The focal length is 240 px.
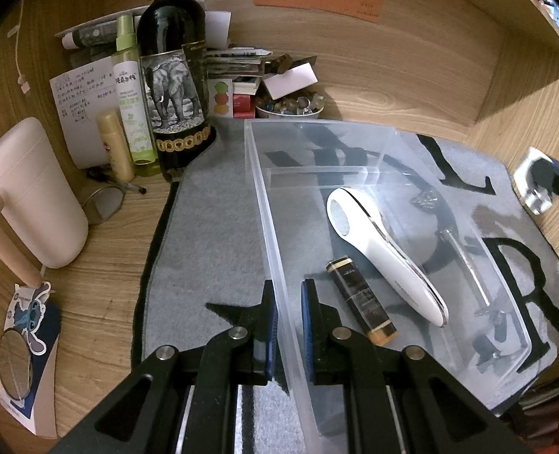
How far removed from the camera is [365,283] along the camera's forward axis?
0.174 meters

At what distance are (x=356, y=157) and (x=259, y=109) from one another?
0.515 ft

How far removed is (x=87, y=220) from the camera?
212 millimetres

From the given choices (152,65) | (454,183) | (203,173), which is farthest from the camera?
(454,183)

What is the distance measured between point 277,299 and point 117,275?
0.583 feet

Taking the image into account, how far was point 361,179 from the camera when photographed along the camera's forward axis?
26.7 centimetres

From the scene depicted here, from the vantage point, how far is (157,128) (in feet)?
0.688

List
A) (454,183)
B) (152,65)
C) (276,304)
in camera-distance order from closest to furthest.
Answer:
(276,304) < (152,65) < (454,183)

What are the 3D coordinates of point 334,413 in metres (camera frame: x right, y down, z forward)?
(0.036, 0.127, 0.122)

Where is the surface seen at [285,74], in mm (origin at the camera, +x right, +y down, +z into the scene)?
(6, -214, 287)

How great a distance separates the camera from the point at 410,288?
0.513 ft

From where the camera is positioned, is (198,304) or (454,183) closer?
(198,304)

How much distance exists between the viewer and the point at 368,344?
2.69 inches

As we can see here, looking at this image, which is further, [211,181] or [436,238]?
[211,181]

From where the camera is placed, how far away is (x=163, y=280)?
0.591 feet

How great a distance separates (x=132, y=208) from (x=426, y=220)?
1.040ft

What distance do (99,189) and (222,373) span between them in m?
0.327

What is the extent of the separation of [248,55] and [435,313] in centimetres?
33.3

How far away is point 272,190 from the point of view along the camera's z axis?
25.4cm

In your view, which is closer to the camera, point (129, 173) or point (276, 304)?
point (276, 304)

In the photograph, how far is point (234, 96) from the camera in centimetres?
27.3

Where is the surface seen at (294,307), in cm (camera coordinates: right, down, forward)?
(1.1, 6.0, 17.0)

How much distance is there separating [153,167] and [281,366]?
10.69 inches
